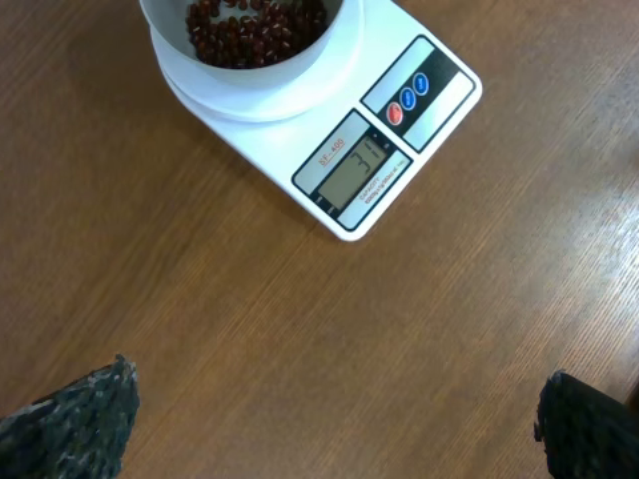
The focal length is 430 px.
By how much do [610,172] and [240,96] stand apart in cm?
27.1

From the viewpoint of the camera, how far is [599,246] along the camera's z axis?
301mm

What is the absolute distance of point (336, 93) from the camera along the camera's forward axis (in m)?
0.298

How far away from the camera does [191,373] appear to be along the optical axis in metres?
0.302

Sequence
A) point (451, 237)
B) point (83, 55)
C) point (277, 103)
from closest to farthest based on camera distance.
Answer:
point (277, 103), point (451, 237), point (83, 55)

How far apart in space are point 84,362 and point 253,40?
24.5 centimetres

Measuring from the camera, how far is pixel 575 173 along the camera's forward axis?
308 mm

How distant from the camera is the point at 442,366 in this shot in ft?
0.967

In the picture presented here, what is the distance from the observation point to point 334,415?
0.294 m

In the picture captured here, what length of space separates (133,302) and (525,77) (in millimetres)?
331

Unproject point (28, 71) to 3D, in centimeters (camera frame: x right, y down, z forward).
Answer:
(-21.8, -12.7, 33.6)

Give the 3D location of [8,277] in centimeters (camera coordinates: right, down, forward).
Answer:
(-21.9, 2.7, 31.6)

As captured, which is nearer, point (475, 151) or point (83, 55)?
point (475, 151)

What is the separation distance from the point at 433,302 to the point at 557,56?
212 millimetres

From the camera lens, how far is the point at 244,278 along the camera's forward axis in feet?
1.011

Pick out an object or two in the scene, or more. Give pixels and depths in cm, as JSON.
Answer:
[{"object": "display", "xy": [354, 170], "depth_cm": 29.6}]

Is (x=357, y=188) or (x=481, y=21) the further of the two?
(x=481, y=21)

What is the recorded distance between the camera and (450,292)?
0.987 ft
